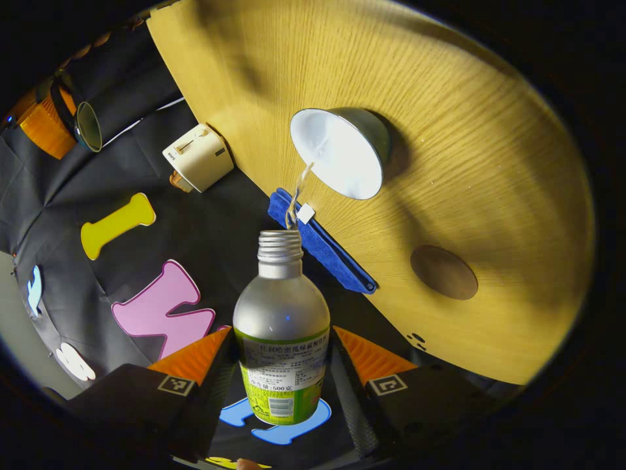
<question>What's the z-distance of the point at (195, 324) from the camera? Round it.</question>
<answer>36 centimetres</answer>
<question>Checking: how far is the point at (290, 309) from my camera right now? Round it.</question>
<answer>10 centimetres</answer>
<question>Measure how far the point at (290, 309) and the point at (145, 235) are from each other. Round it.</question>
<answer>49 centimetres</answer>
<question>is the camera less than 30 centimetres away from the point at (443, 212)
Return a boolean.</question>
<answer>true</answer>
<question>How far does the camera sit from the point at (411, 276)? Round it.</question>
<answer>24 centimetres</answer>
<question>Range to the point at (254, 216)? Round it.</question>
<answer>48 centimetres</answer>
